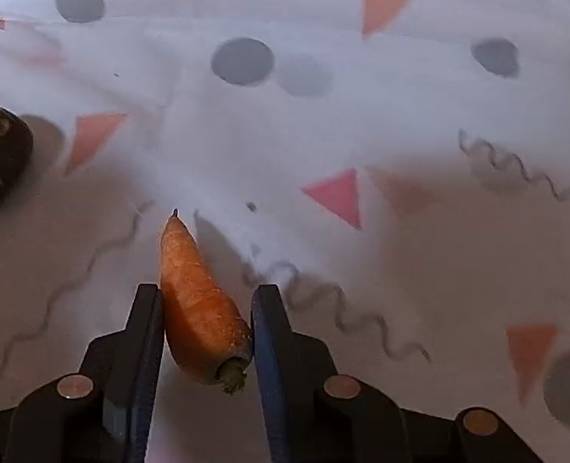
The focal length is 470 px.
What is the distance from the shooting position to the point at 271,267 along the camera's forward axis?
157mm

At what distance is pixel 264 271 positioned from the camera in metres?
0.156

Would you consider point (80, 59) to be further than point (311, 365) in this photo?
Yes

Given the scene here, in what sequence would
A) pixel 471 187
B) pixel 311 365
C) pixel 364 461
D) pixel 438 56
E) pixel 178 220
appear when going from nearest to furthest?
pixel 364 461 → pixel 311 365 → pixel 178 220 → pixel 471 187 → pixel 438 56

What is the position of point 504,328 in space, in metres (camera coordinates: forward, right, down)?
(0.153, 0.080, 0.036)

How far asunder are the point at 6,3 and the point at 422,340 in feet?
0.904

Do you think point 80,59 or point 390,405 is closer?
point 390,405

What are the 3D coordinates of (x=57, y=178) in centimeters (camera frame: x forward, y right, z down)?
(16.7, -8.9, -1.9)

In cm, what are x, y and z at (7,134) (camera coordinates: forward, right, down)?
(15.3, -10.6, -3.6)

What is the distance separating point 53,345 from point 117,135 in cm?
9.2

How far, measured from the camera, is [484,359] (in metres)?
0.146

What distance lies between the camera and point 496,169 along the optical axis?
19.3 cm

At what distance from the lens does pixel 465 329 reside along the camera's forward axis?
5.98 inches

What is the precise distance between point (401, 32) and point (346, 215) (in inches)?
4.52

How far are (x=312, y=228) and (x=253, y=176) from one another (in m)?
0.031

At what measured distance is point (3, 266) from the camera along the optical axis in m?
0.144

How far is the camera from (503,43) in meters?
0.225

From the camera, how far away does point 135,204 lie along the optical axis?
166 mm

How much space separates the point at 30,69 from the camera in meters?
0.198

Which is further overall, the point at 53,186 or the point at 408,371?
the point at 53,186

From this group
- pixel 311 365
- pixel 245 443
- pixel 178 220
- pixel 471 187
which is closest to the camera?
pixel 311 365

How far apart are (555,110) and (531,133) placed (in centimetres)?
2.9

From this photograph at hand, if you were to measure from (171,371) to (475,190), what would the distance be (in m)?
0.139
